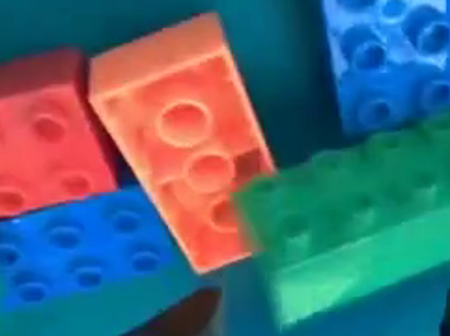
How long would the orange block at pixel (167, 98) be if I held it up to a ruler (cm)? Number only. 6.3
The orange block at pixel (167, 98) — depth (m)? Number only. 0.133
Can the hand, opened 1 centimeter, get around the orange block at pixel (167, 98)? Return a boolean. False
